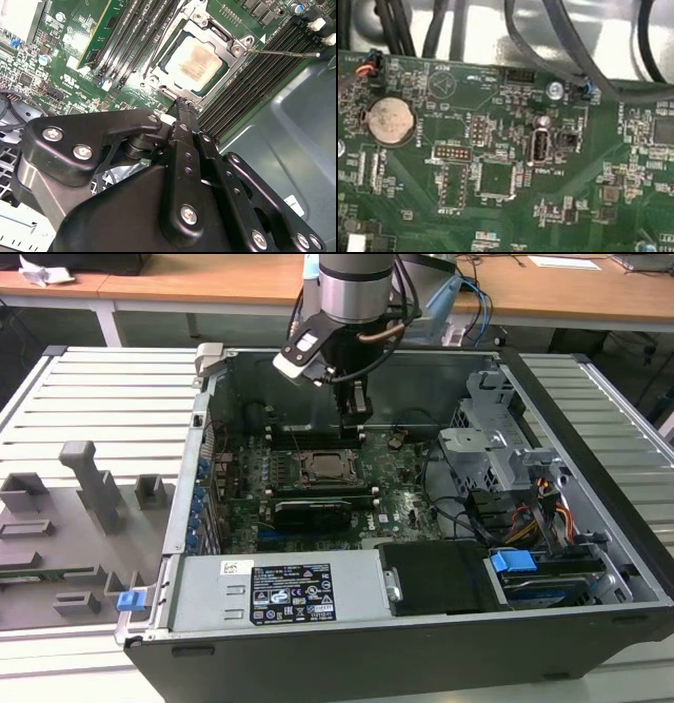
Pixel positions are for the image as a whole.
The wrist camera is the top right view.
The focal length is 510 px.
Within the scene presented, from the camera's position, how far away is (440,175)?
0.225m

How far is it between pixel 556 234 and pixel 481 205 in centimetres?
3.6

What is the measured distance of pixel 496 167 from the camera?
0.745 feet

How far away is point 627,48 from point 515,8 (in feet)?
0.186

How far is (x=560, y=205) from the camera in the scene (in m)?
0.227

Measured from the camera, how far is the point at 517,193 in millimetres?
226

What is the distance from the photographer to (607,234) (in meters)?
0.226

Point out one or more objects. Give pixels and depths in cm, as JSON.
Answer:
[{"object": "coin battery", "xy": [387, 120], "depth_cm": 22.0}]

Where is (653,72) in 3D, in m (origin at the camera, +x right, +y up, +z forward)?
(0.067, 0.024, 0.241)

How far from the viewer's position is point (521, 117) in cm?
23.1

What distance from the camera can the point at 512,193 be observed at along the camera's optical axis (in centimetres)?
22.6

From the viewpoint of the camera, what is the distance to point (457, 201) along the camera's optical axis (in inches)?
8.80

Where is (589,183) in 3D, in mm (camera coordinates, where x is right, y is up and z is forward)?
(37, -26, 229)

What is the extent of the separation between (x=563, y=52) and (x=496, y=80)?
3.9 centimetres

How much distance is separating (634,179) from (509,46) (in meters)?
0.085
